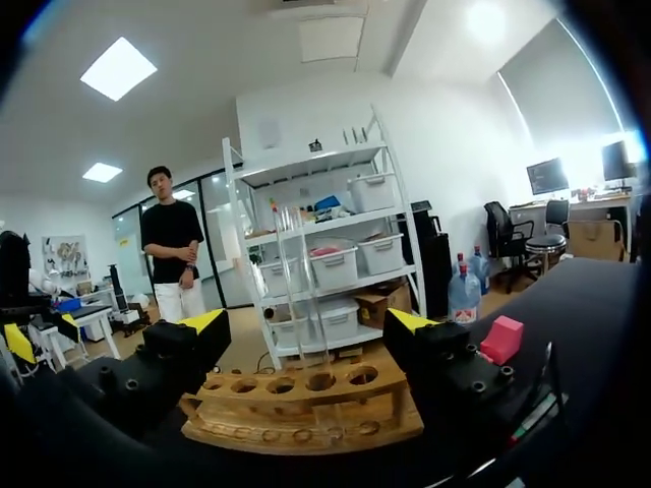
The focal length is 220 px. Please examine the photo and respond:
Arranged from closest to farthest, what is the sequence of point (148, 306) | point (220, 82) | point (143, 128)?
1. point (220, 82)
2. point (143, 128)
3. point (148, 306)

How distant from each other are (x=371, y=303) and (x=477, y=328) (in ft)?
4.028

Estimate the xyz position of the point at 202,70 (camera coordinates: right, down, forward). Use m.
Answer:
(-1.027, -1.565, 1.371)

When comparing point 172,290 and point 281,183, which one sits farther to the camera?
point 281,183

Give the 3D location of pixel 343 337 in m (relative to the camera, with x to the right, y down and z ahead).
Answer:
(0.218, 0.704, 1.375)

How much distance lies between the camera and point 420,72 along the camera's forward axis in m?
1.653

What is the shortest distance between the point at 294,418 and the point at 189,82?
2.479m

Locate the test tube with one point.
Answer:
[289, 285]

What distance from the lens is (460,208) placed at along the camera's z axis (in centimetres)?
174.4

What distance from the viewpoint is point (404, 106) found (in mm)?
1746

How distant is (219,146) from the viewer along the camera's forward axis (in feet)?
9.641

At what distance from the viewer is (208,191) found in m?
3.257

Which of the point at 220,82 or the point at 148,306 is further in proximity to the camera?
the point at 148,306

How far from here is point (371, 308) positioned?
1404 millimetres

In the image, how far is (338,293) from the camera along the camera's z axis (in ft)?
5.557

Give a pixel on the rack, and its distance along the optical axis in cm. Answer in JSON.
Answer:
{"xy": [304, 406], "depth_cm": 12.1}

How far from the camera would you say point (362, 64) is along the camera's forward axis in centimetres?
165.4

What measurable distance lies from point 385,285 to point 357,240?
484mm

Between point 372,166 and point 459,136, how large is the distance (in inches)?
43.39
